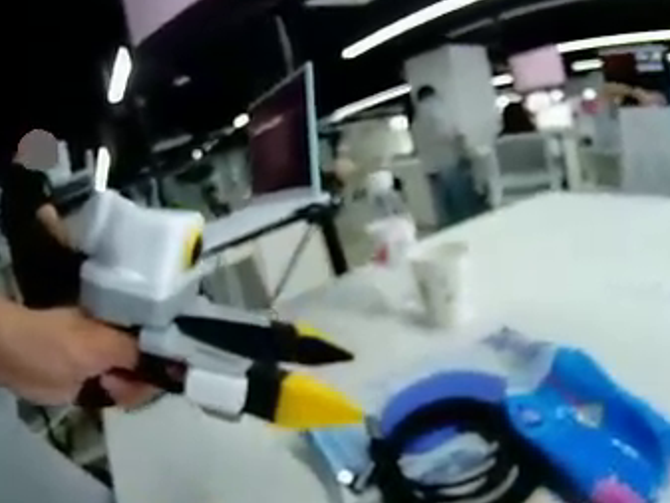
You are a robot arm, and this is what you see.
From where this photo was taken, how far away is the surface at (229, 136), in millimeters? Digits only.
5209

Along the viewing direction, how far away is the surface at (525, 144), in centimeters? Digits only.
269.4

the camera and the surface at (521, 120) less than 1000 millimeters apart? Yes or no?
no

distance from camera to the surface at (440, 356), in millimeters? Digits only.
389

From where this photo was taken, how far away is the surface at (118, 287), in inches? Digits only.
8.3

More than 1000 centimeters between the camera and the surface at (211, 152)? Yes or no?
no

